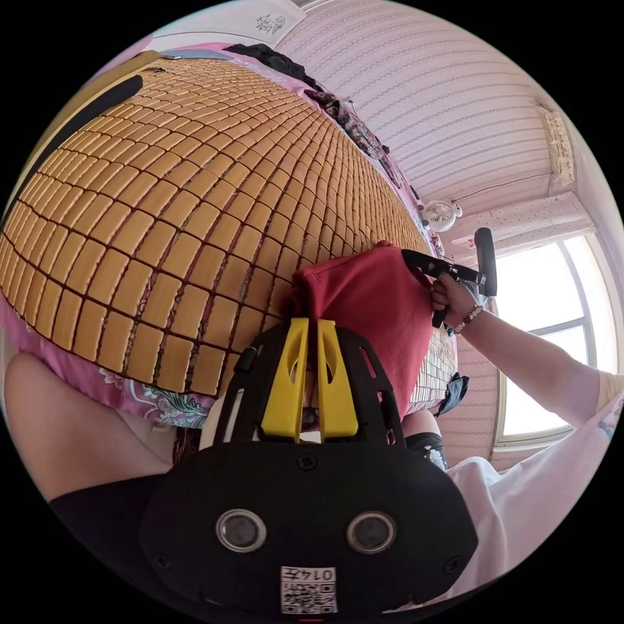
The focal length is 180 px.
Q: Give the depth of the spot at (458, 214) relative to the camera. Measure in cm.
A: It's about 95.9 centimetres away.
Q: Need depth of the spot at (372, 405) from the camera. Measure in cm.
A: The camera is 6.8 centimetres from the spot at (372, 405).
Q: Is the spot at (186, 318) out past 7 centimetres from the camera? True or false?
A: True
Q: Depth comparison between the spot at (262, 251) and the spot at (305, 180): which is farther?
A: It would be the spot at (305, 180).
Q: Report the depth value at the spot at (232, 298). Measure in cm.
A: Somewhere near 15.0 centimetres.
